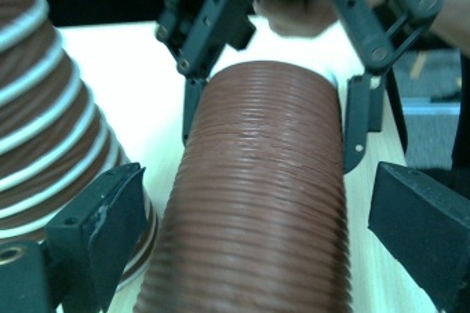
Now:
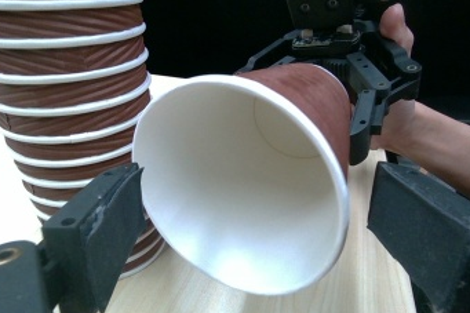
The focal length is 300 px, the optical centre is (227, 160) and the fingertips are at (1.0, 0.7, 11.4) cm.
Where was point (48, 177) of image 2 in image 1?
out of view
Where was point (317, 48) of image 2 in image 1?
out of view
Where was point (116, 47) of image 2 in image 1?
[0, 62]
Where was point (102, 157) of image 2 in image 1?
[46, 193]
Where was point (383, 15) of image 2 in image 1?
out of view
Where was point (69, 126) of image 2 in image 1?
out of view
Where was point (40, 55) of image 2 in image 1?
out of view
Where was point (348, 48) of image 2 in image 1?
out of view
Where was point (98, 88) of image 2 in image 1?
[5, 118]
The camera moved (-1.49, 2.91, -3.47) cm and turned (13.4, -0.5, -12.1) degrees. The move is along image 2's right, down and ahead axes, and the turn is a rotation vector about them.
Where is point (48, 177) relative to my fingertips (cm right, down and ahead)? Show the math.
In image 1: out of view, so can't triangulate
Depth by eye ≈ 16.1 cm
Right of the camera = (x - centre x) · depth / focal length = (48 - 227) · 16.1 / 300 = -9.6 cm
Down from the camera = (y - centre y) · depth / focal length = (177 - 160) · 16.1 / 300 = 0.9 cm
From the fingertips = (right, down, depth) - fingertips = (-9.6, 0.9, 16.1) - (1.0, 0.7, 11.4) = (-10.6, 0.2, 4.7) cm
Between the fingers? no
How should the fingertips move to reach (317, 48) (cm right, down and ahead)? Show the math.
In image 1: out of view, so can't triangulate
Depth by eye ≈ 21.3 cm
Right of the camera = (x - centre x) · depth / focal length = (317 - 227) · 21.3 / 300 = 6.4 cm
Down from the camera = (y - centre y) · depth / focal length = (48 - 160) · 21.3 / 300 = -8.0 cm
From the fingertips = (right, down, depth) - fingertips = (6.4, -8.0, 21.3) - (1.0, 0.7, 11.4) = (5.4, -8.7, 9.9) cm
Between the fingers? no
